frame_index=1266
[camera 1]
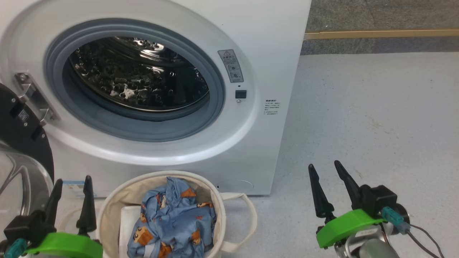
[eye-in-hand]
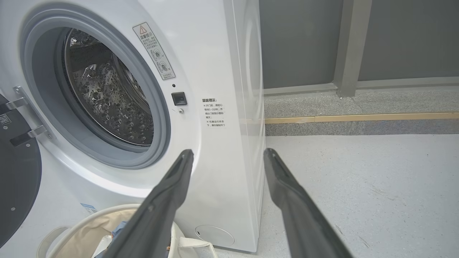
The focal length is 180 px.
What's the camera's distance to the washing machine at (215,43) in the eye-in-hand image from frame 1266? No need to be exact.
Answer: About 9 inches.
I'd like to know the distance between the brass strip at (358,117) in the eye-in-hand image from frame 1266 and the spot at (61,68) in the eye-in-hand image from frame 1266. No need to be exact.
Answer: 44 inches or so.
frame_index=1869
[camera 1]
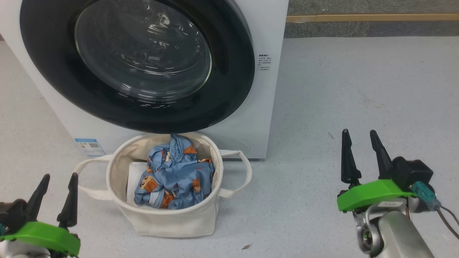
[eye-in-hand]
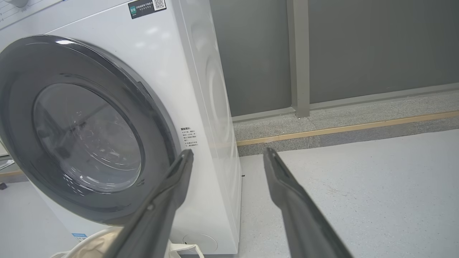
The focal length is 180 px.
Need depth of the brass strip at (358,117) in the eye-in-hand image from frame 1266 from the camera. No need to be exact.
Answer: 34 inches from the camera.
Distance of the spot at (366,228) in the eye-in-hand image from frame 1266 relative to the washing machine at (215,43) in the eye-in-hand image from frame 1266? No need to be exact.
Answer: Approximately 26 inches.
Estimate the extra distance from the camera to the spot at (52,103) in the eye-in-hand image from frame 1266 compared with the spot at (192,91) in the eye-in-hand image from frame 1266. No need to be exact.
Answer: I'd say 5 inches.
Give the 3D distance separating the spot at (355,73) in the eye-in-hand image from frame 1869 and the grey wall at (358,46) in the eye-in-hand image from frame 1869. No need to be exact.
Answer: Somewhere around 7 inches.
